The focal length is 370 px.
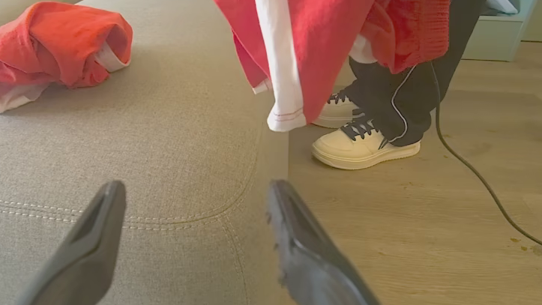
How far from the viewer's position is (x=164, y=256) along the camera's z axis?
30.4 centimetres

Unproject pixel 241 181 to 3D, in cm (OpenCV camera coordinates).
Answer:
(-2.9, 2.8, 35.5)

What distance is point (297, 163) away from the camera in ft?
3.251

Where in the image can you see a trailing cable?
(524, 233)

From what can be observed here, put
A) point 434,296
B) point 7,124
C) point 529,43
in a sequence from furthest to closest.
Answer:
point 529,43, point 434,296, point 7,124

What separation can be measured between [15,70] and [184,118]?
0.596 ft

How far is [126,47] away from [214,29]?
0.209 meters

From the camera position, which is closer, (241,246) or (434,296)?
(241,246)

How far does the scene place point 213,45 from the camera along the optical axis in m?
0.546

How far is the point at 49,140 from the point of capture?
1.110 feet

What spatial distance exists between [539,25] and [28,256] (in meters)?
2.177

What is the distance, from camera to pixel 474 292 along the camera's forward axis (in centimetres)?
70.4

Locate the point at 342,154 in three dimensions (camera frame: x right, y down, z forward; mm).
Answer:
(172, 6, 962)

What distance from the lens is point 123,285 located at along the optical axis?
1.006ft

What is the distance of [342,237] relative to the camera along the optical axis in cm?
78.5

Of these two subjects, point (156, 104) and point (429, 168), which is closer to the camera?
point (156, 104)

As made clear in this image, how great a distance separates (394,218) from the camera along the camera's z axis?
2.768 ft

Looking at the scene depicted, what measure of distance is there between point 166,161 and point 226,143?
67mm
